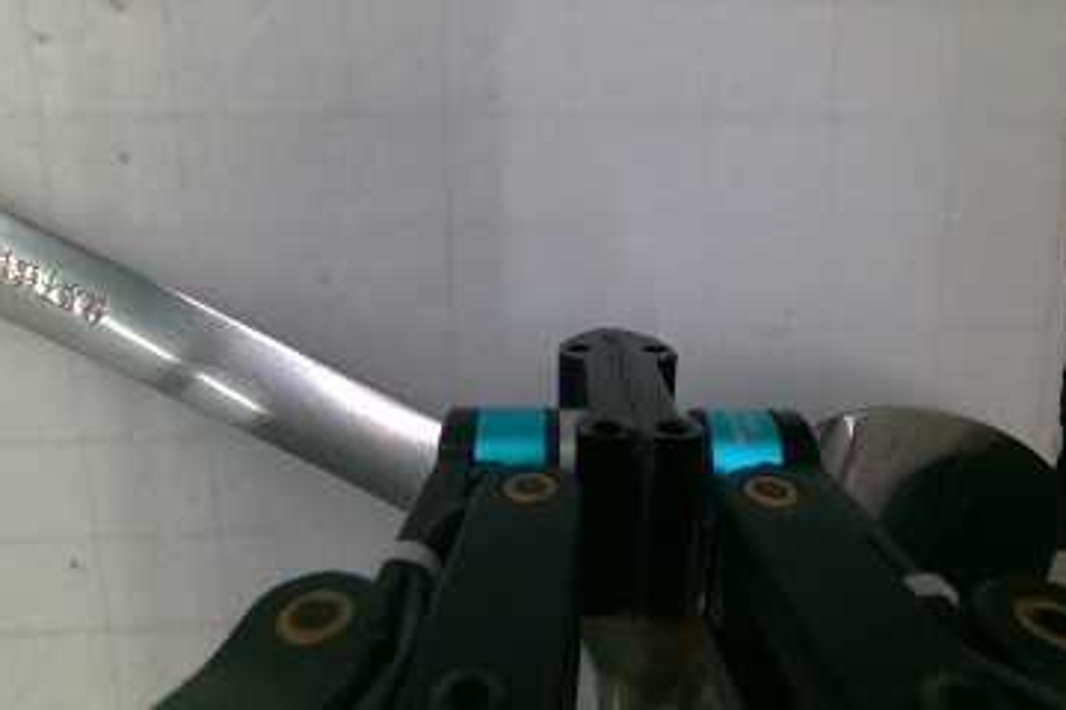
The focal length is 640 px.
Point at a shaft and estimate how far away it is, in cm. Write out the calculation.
Location: (173, 347)
Opposite edges: (146, 383), (186, 298)
Apparent size = √((186 − 146)² + (383 − 298)²) = 94 px
Real size ≈ 1.6 cm
Depth = focal length × real size / apparent size = 640 × 1.6 / 94 = 10.9 cm
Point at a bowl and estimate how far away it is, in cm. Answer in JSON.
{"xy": [957, 474], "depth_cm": 10.4}
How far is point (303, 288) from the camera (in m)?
0.119
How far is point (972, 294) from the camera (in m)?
0.126
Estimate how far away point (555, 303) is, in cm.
12.2
